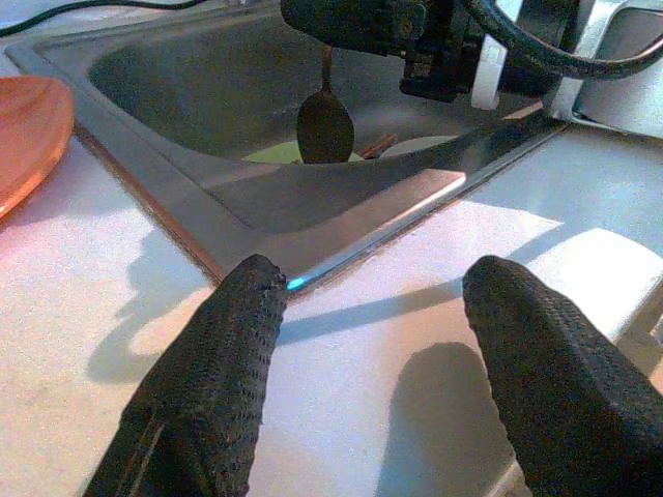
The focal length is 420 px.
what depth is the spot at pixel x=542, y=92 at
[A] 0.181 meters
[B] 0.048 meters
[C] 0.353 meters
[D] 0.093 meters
[A] 0.181 meters
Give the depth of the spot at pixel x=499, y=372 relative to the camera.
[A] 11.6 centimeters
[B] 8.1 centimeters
[B] 8.1 centimeters
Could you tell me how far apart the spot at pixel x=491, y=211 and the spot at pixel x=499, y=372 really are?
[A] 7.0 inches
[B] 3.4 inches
[B] 3.4 inches
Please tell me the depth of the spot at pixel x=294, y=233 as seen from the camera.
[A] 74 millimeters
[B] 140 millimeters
[B] 140 millimeters
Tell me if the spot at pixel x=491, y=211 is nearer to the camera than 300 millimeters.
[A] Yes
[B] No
[A] Yes
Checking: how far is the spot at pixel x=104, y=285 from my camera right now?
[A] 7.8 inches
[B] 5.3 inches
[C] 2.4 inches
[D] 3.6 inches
[B] 5.3 inches
